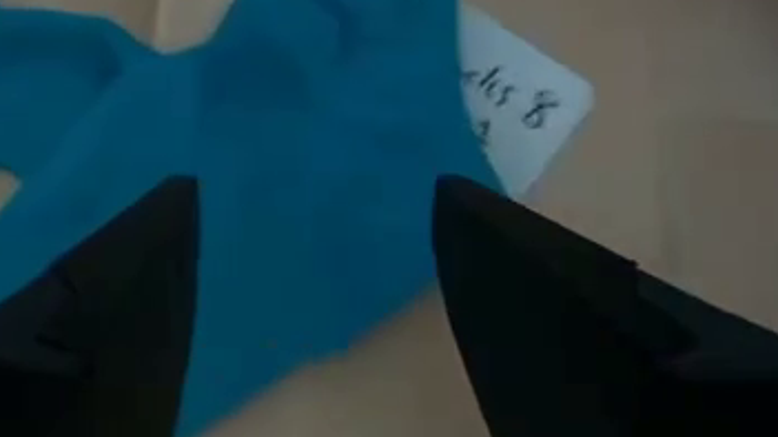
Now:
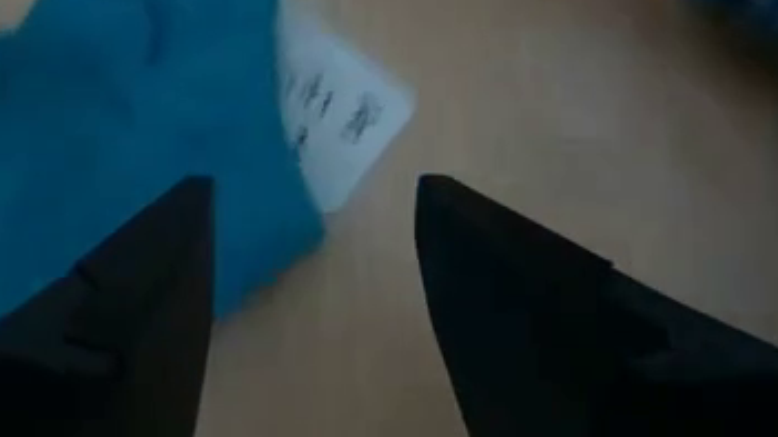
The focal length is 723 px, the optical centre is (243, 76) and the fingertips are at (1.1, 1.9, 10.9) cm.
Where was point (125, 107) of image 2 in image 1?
[325, 107]
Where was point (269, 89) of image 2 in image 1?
[453, 84]
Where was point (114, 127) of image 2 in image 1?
[317, 125]
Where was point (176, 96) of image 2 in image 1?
[371, 95]
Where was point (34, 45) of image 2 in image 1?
[232, 51]
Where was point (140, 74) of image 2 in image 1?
[331, 74]
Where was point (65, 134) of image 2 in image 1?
[273, 133]
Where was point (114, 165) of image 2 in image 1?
[320, 160]
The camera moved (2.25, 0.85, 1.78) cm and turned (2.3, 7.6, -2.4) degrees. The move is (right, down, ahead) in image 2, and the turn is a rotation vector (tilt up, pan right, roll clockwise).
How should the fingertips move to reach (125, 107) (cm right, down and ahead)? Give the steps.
Same point in image 1: (325, 107)
Lens distortion: small
Without the rotation = (325, 107) rotated by (-2.3, -7.6, 2.4) degrees = (227, 137)
Disparity in x = 227 − 125 = 102 px
Pixels from centre = 227 − 243 = -16 px
Depth = (focal length × move right − pixels from centre × move ahead) ÷ disparity = (723 × 2.25 − (-16) × 1.78) ÷ 102 = (1626.75 − (-28.48)) ÷ 102 = 1655.23 ÷ 102 = 16.2 cm
Right of the camera = (x − centre x) × depth ÷ focal length = (125 − 243) × 16.2 ÷ 723 = -2.6 cm
Down from the camera = (y − centre y) × depth ÷ focal length = (107 − 76) × 16.2 ÷ 723 = 0.7 cm
From the fingertips = (right, down, depth) − fingertips = (-2.6, 0.7, 16.2) − (1.1, 1.9, 10.9) = (-3.7, -1.2, 5.3) cm
Is that point where the fingertips would close? no
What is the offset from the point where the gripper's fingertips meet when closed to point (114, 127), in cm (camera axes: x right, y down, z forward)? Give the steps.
Same point in image 1: (317, 125)
Lens distortion: small
Without the rotation = (317, 125) rotated by (-2.3, -7.6, 2.4) degrees = (218, 155)
Disparity in x = 218 − 114 = 104 px
Pixels from centre = 218 − 243 = -25 px
Depth = (focal length × move right − pixels from centre × move ahead) ÷ disparity = (723 × 2.25 − (-25) × 1.78) ÷ 104 = (1626.75 − (-44.5)) ÷ 104 = 1671.25 ÷ 104 = 16.1 cm
Right of the camera = (x − centre x) × depth ÷ focal length = (114 − 243) × 16.1 ÷ 723 = -2.9 cm
Down from the camera = (y − centre y) × depth ÷ focal length = (127 − 76) × 16.1 ÷ 723 = 1.1 cm
From the fingertips = (right, down, depth) − fingertips = (-2.9, 1.1, 16.1) − (1.1, 1.9, 10.9) = (-4.0, -0.8, 5.2) cm
Is that point where the fingertips would close? no
